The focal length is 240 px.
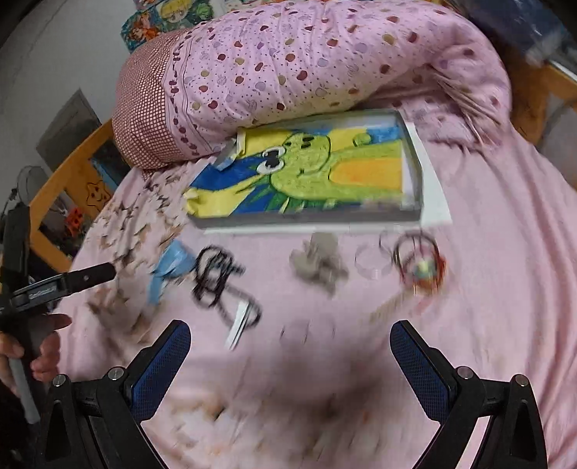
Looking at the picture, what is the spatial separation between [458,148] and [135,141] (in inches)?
27.21

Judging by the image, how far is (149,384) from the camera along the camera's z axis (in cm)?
6.1

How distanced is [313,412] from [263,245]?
211mm

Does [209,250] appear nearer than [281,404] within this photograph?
No

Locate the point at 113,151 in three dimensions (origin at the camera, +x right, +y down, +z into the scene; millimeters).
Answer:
(-1203, -607, 1249)

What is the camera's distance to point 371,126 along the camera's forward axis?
0.398 metres

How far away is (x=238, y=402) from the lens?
18.9cm

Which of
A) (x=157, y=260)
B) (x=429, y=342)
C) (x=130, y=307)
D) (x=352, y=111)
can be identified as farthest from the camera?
(x=352, y=111)

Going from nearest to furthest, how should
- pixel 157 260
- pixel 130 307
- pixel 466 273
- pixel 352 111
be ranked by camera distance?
1. pixel 466 273
2. pixel 130 307
3. pixel 157 260
4. pixel 352 111

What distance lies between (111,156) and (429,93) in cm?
182.0

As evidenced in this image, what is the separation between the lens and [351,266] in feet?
0.844

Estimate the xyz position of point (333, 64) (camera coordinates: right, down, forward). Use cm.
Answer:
(7.0, -27.2, 30.2)

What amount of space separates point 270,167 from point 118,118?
0.470 m

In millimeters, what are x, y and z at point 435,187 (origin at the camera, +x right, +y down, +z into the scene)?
(205, -71, 285)

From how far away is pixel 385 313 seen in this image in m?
0.211

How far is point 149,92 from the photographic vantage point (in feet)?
1.363

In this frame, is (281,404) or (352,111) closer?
(281,404)

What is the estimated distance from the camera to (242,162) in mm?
463

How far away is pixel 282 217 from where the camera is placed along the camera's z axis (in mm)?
307

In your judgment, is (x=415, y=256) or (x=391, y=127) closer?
(x=415, y=256)

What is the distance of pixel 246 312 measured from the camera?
0.841 feet

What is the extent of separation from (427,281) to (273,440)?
219 mm

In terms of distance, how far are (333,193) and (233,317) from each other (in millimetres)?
214
